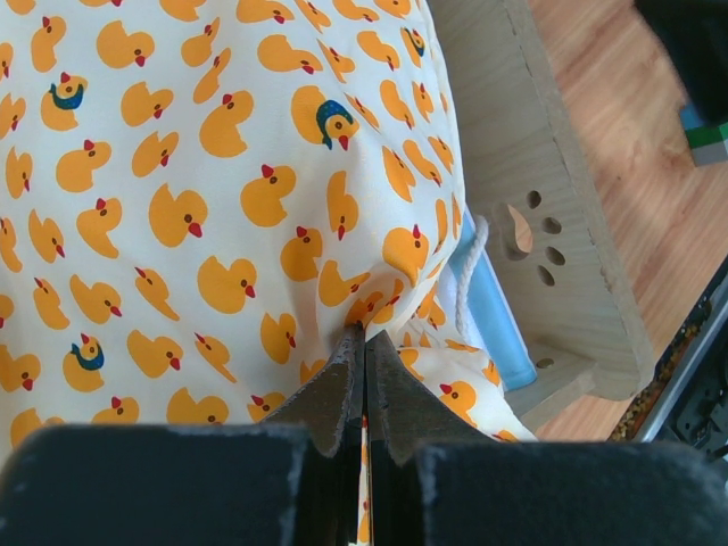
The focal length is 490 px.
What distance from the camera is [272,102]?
0.139 meters

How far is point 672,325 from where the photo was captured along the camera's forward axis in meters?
0.458

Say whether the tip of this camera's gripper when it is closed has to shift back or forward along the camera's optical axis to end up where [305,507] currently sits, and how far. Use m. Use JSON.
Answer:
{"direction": "back", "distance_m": 0.115}

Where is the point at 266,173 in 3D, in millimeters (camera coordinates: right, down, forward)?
(-28, -28, 141)

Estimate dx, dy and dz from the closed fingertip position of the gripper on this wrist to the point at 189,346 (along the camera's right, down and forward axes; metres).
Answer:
(-0.058, 0.005, 0.013)

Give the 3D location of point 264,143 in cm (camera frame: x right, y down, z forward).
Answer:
(-2.8, -3.7, 14.0)

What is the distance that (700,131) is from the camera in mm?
460

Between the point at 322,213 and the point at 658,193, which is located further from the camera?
the point at 658,193

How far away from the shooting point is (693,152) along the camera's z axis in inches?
18.60

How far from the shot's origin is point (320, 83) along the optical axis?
0.140m

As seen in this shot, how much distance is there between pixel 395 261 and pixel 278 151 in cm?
4.6

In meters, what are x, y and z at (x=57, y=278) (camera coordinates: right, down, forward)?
(-0.106, 0.002, 0.170)

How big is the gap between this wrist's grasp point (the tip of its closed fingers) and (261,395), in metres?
0.040

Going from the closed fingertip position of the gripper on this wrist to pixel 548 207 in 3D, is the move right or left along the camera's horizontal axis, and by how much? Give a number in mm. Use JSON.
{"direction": "right", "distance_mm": 93}

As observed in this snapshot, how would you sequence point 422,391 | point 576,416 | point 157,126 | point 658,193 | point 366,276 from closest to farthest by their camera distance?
point 422,391, point 366,276, point 157,126, point 576,416, point 658,193

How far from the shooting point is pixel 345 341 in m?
0.124

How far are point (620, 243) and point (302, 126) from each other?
389 millimetres

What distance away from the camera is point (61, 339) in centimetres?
17.3

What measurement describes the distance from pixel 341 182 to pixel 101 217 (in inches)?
3.25

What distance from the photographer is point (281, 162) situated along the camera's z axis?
0.459ft

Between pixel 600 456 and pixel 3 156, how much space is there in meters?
0.204

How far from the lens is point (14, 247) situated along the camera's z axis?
0.174m

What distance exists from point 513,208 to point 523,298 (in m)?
0.058

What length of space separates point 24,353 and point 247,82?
12.1 cm

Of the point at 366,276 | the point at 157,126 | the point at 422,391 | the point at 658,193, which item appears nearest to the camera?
the point at 422,391

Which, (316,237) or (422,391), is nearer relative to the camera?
(422,391)

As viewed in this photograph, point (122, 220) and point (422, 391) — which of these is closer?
point (422, 391)
